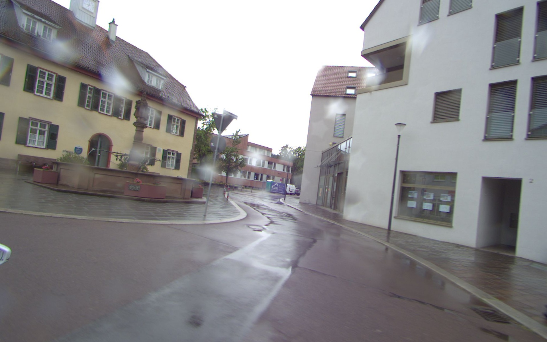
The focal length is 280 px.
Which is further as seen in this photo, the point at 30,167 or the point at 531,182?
the point at 30,167

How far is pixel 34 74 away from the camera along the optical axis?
16933mm

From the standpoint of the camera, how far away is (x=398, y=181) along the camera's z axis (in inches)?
554

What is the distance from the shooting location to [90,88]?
1982 cm

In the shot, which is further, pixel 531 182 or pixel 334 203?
pixel 334 203

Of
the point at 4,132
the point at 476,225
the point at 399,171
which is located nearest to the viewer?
the point at 476,225

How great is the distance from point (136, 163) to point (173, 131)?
17.2 meters

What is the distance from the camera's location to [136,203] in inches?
415

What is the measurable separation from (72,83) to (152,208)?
1475cm

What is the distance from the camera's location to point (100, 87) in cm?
2023

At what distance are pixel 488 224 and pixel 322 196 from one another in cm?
1437

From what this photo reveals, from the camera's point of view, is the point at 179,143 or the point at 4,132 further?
the point at 179,143

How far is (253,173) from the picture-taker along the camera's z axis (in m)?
64.3

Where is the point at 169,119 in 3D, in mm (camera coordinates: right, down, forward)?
(-9436, -5108, 25319)

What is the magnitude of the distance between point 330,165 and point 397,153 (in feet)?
34.4

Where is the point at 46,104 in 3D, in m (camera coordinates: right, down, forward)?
(-14.05, -4.40, 17.34)

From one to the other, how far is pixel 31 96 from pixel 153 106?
8210mm

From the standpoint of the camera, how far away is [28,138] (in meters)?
16.9

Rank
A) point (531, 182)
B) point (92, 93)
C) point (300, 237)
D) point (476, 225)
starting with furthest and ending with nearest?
point (300, 237) → point (92, 93) → point (476, 225) → point (531, 182)

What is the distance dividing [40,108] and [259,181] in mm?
49529

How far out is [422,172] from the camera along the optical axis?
44.1ft

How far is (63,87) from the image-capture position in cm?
1823

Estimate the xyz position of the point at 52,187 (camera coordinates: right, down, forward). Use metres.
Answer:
(-9.13, 0.37, 11.56)
